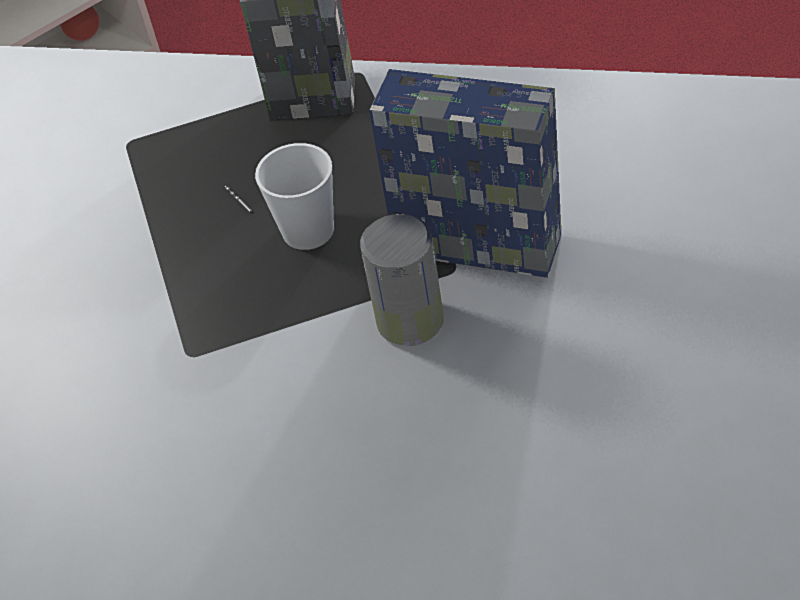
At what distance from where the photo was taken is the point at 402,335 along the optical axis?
1.349 metres

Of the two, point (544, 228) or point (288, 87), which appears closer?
point (544, 228)

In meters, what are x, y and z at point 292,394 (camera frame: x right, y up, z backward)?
(-0.102, -0.090, -1.344)

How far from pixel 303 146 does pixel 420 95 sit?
0.182 meters

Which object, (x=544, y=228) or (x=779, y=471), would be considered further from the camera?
(x=544, y=228)

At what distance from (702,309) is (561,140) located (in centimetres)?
27.5

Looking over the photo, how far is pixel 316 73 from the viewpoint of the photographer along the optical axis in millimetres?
1547

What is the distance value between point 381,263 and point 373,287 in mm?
43

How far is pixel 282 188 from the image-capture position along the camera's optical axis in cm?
146.4

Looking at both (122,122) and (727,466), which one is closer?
(727,466)

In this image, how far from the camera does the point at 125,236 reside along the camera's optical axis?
1509 millimetres

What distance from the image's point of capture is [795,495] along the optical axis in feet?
3.966

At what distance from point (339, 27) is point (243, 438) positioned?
475mm

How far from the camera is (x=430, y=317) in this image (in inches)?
52.83

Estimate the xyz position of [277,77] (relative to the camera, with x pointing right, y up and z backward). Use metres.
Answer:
(-0.134, 0.244, -1.553)

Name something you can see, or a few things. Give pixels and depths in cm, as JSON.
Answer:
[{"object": "cup", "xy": [295, 177], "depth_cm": 146.4}]

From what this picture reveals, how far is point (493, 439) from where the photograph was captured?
1283 mm

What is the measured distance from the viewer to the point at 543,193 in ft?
4.310
